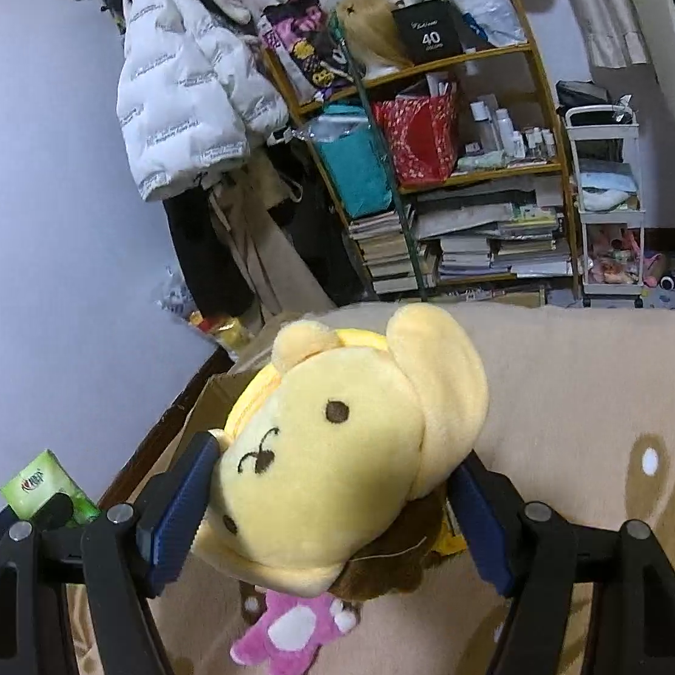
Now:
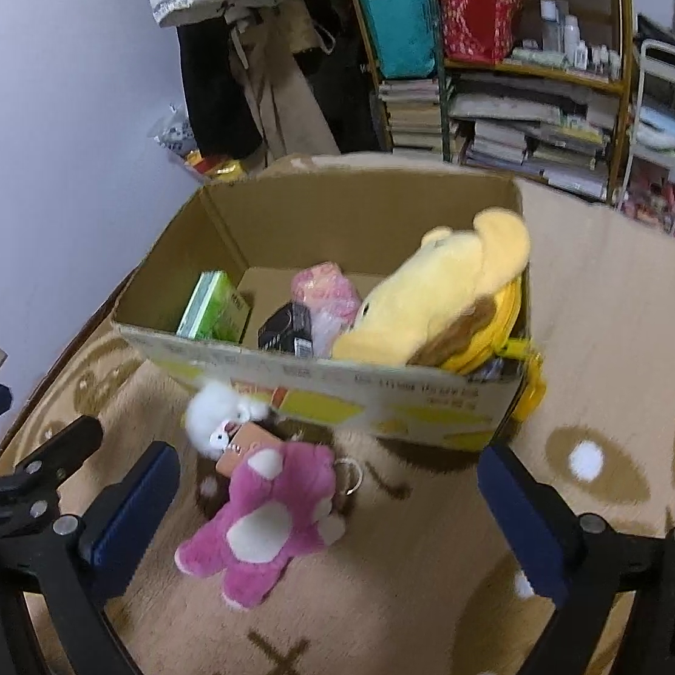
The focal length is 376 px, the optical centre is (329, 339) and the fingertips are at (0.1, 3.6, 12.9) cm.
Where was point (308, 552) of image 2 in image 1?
[331, 639]
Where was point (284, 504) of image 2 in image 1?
[308, 606]
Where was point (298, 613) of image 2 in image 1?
out of view
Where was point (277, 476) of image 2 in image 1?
[300, 588]
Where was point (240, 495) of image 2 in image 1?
[274, 603]
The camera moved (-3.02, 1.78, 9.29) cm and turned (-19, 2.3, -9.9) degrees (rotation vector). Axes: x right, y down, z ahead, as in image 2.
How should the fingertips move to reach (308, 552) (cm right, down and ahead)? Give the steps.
In image 1: (331, 639)
Lens distortion: too large to triangulate
Depth ~ 20.3 cm
Right of the camera ~ -1.3 cm
Down from the camera ~ 13.0 cm
Offset = (right, down, depth) - fingertips = (-1.3, 13.0, 20.3) - (0.1, 3.6, 12.9) = (-1.4, 9.4, 7.4) cm
Would closing now pinch that exact spot? no
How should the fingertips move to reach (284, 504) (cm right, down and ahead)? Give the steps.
In image 1: (308, 606)
Lens distortion: too large to triangulate
Depth ~ 20.5 cm
Right of the camera ~ -2.6 cm
Down from the camera ~ 9.7 cm
Offset = (right, down, depth) - fingertips = (-2.6, 9.7, 20.5) - (0.1, 3.6, 12.9) = (-2.7, 6.1, 7.6) cm
Would closing now pinch that exact spot? no
